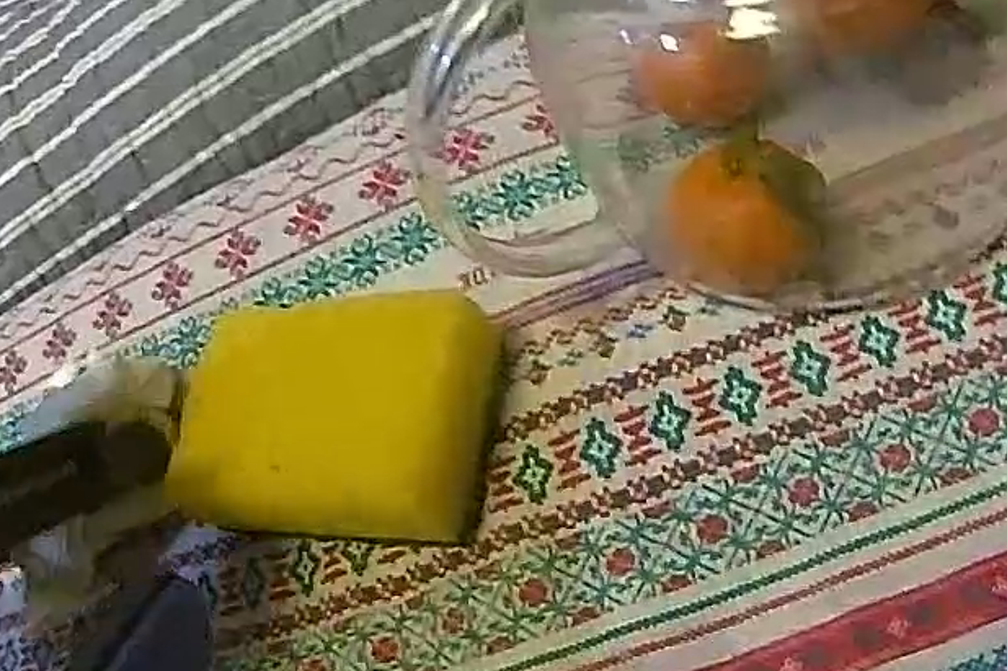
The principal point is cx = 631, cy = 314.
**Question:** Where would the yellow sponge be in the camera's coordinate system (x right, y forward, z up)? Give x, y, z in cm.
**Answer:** (-6.6, 24.0, -3.0)

